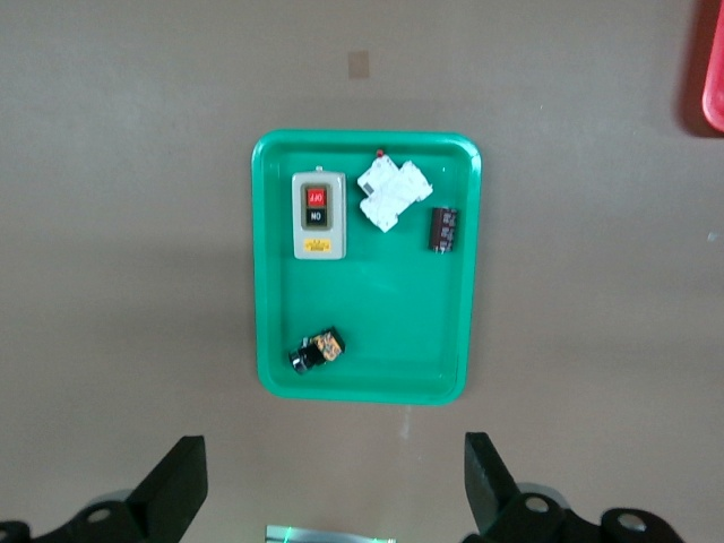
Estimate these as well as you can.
[INFO] the point at 462,494 camera distance (cm): 61.2
[INFO] the point at 80,302 depth estimate (cm): 58.5
[INFO] the point at 419,270 observed depth (cm): 54.7
[INFO] the point at 118,456 camera range (cm): 63.4
[INFO] the point at 462,494 to the point at 201,157 straight line (cm): 56.9
[INFO] depth separation the point at 201,157 to the point at 104,455 (cm): 10.1
